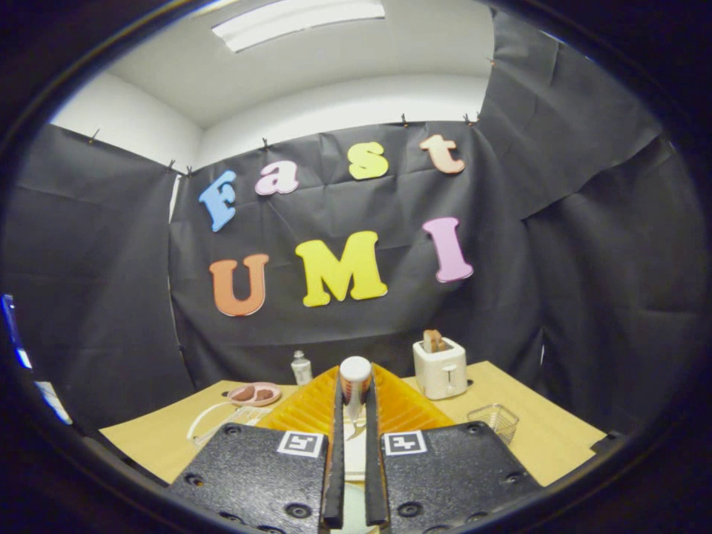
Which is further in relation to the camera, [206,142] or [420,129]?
[206,142]

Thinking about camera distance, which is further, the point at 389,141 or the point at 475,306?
the point at 389,141

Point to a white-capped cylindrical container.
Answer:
(355, 378)

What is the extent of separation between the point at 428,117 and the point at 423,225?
34.13 inches

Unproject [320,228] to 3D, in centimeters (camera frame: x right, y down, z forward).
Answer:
(-15.1, -19.3, 101.1)

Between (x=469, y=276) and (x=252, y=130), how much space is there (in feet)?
5.893

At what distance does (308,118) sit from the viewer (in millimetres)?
1312

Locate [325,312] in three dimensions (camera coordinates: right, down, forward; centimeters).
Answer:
(-12.5, 21.2, 95.0)

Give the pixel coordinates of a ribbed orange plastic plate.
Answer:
[395,404]

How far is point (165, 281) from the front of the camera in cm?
94.3

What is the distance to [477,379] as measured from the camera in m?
0.592

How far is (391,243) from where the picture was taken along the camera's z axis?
98.0 centimetres

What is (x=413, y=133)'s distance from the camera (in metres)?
1.094

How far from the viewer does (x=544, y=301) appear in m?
0.800

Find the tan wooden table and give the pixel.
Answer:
(544, 423)

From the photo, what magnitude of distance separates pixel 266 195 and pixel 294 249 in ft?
1.201

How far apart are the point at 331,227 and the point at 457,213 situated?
555mm

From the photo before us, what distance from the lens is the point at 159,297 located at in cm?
87.3

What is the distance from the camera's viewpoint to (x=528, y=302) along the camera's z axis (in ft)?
2.785
